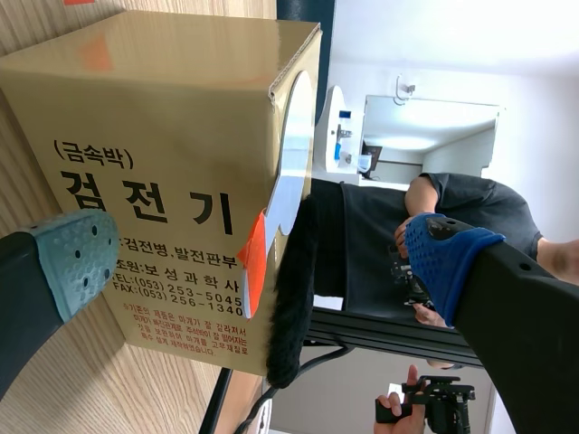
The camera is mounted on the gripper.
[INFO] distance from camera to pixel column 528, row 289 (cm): 7.0
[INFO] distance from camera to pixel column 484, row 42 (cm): 209.2
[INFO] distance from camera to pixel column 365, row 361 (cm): 258.7
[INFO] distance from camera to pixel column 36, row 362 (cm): 16.0
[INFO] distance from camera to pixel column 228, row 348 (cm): 20.0
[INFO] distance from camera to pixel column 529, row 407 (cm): 7.0
